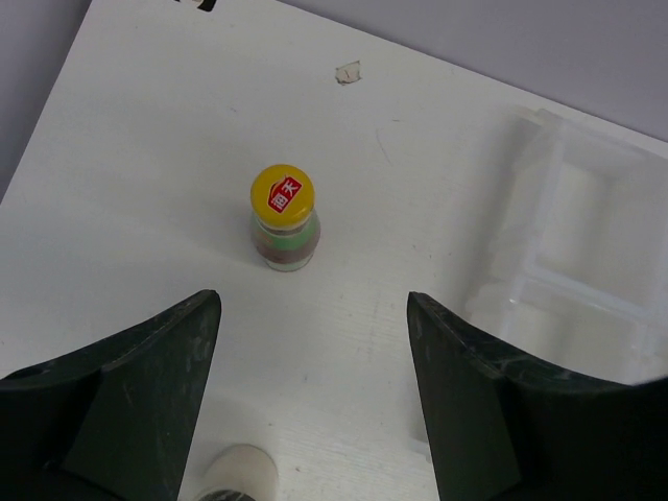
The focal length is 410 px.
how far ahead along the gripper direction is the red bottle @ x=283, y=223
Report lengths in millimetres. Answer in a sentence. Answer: For the fingertips to be even with the red bottle @ x=283, y=223, the arm must advance 67 mm.
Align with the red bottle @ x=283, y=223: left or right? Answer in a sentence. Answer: Aligning the TCP with the red bottle @ x=283, y=223 requires a shift to the left.
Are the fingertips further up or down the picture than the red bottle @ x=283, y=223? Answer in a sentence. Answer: The fingertips are further down in the picture.
